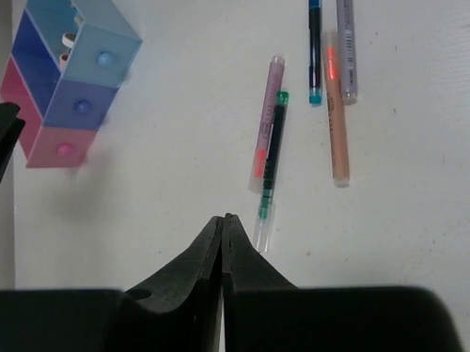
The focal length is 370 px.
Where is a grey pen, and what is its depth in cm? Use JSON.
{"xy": [348, 64], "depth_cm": 27.3}
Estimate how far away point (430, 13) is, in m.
0.244
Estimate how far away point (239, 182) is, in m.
0.351
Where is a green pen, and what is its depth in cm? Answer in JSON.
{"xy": [265, 210], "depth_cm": 32.9}
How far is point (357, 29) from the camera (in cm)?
27.6
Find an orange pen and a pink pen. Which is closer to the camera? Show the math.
Orange pen: at (340, 159), depth ≈ 27.9 cm
Pink pen: at (277, 64), depth ≈ 31.8 cm
Compare the depths: 27.9 < 31.8
Answer: orange pen
